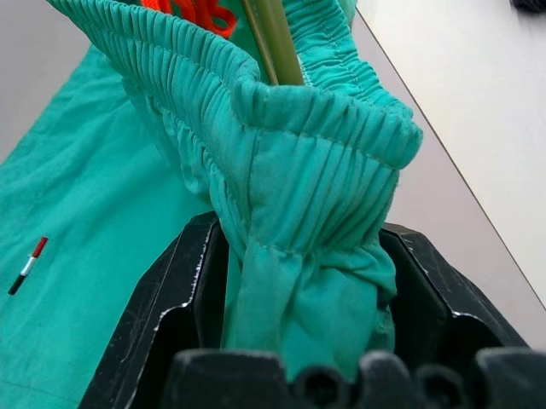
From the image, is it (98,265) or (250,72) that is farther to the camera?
(98,265)

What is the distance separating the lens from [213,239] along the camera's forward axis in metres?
0.073

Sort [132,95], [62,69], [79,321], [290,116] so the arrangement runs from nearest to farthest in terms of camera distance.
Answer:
1. [290,116]
2. [132,95]
3. [79,321]
4. [62,69]

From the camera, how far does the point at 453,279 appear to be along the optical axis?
0.214 feet

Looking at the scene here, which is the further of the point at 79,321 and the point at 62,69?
the point at 62,69

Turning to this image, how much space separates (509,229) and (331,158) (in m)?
0.274

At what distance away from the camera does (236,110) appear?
0.063 m

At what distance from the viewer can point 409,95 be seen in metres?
0.288

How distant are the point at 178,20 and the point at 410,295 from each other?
8.6 cm

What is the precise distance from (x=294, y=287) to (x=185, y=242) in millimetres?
26

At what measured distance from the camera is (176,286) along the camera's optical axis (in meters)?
0.062

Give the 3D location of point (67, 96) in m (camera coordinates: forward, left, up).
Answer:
(0.228, 0.136, 0.072)

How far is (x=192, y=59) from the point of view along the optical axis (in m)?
0.087

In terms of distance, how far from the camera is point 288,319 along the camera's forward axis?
0.205 ft

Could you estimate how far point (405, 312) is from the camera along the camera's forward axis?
0.068 metres

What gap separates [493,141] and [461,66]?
0.079 meters

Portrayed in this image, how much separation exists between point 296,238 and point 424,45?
32.4cm

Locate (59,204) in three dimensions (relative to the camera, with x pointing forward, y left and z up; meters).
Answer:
(0.205, 0.128, -0.001)

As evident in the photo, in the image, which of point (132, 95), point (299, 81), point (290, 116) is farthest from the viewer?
point (132, 95)

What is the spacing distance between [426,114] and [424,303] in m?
0.263

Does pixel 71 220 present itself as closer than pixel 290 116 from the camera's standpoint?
No

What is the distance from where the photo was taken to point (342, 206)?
6.2 cm

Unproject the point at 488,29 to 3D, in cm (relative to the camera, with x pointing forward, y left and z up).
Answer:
(33.6, -22.1, 17.4)
